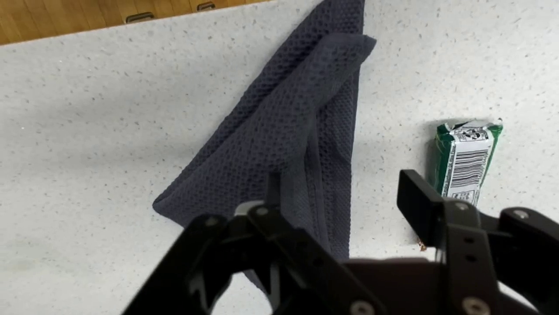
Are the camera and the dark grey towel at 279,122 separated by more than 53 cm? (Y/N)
N.

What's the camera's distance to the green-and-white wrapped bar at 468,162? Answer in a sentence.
That's 24.6 cm.

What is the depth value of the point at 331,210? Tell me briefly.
Looks like 29.4 cm.

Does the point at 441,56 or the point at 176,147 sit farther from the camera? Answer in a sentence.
The point at 176,147 is deeper.

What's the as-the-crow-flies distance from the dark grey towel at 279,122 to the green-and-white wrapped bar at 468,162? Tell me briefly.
Around 15.1 cm, point to point.

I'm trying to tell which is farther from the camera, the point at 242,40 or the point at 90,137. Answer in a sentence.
The point at 90,137 is the more distant one.

